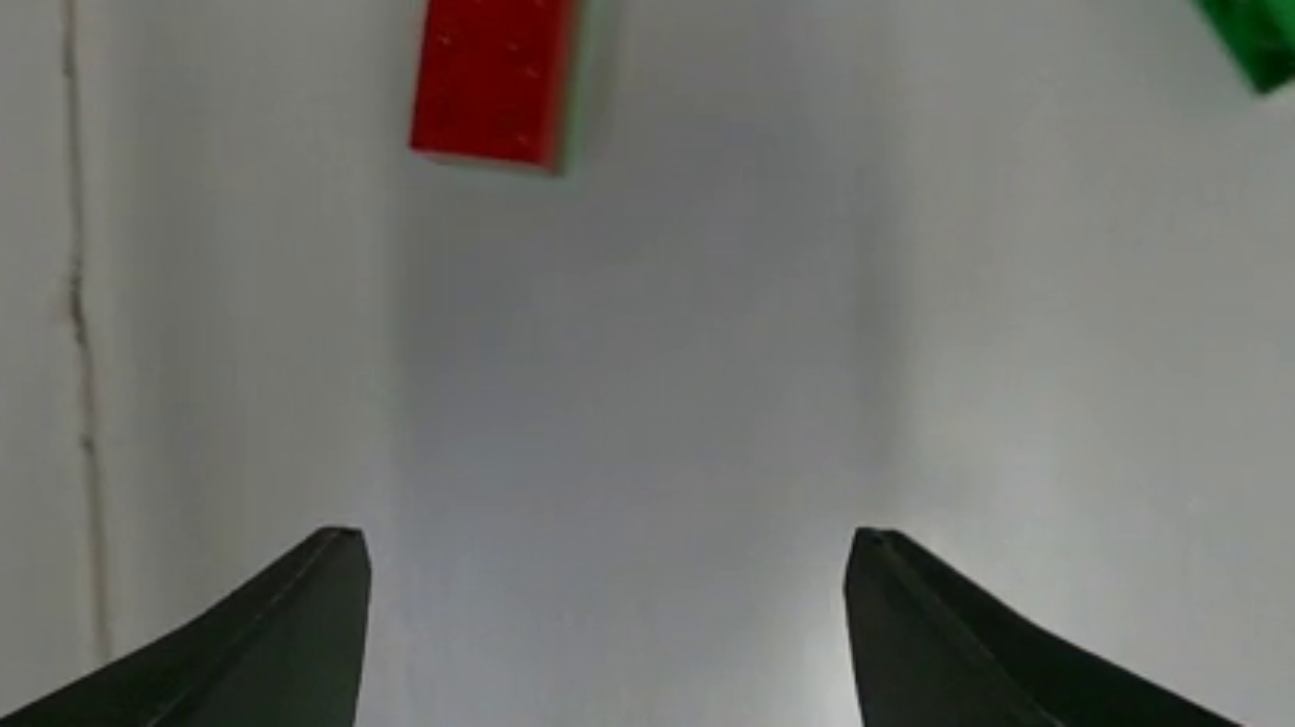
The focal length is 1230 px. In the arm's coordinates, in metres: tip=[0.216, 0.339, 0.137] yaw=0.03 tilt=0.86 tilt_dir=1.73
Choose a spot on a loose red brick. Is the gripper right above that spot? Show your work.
Loose red brick: at (500, 17)
Going straight down, the gripper lands at: (698, 462)
Gap right in the image: about -0.042 m
Gap up in the image: about 0.103 m
Image right, in the arm's axes = (cos(yaw), sin(yaw)) = (cos(0.03), sin(0.03)) = (1.000, 0.030)
Image up, in the arm's axes = (-sin(yaw), cos(yaw)) = (-0.030, 1.000)
Move = gap right * image right + gap up * image up = -0.042 * (1.000, 0.030) + 0.103 * (-0.030, 1.000) = (-0.045, 0.102) m
Goal = tip + move = (0.216, 0.339) + (-0.045, 0.102) = (0.171, 0.441) m
Distance to move = sqrt((-0.045)^2 + 0.102^2) = 0.111 m
Lined up (within 0.02 m)? 0.111 >= 0.02, so no
